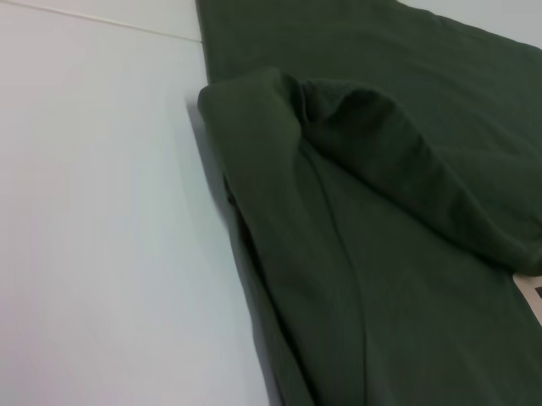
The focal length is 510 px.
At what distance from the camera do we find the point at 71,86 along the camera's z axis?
0.842 ft

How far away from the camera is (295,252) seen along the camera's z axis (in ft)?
0.783

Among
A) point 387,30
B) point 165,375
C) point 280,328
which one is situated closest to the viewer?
point 165,375

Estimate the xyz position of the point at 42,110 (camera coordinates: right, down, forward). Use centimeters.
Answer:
(-10.3, -4.5, 24.1)

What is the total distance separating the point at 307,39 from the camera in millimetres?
376

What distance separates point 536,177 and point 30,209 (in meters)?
0.353

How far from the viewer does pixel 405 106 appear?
1.238 ft

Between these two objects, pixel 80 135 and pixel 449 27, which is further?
pixel 449 27

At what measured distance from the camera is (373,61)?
39.7cm

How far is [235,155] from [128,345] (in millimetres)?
108

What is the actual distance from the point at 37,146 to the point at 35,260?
0.187ft

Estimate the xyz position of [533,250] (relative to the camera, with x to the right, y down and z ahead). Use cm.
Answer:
(17.3, 2.9, 33.6)

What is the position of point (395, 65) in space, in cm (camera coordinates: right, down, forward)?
(10.1, -11.1, 40.6)

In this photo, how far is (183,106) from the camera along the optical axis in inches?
11.07

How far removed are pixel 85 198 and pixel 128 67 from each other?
3.69 inches

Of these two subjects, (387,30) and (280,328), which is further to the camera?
(387,30)

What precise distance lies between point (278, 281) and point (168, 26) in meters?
0.181

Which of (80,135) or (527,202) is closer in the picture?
(80,135)

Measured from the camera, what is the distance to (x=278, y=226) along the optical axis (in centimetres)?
24.5

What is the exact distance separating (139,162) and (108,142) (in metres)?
0.017

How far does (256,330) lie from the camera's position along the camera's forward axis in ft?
0.714

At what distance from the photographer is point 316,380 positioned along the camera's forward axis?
0.212 metres

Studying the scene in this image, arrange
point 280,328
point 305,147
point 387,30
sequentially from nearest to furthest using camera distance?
point 280,328, point 305,147, point 387,30
